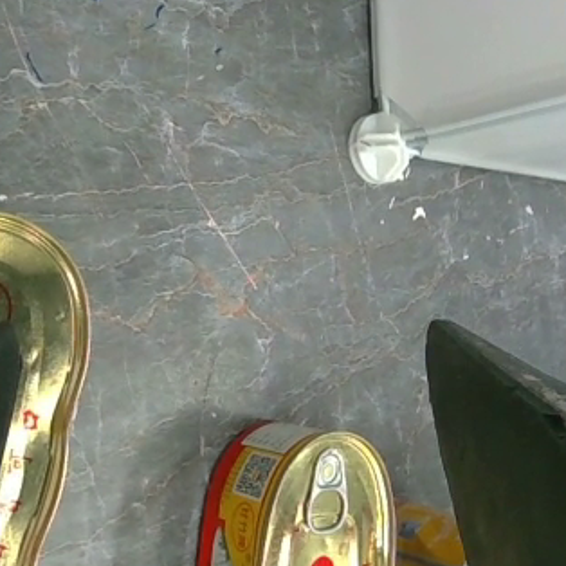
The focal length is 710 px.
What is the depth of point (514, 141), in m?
0.341
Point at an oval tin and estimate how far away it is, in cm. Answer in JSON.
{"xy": [296, 545], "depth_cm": 26.2}
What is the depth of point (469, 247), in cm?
40.8
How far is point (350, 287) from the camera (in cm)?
34.7
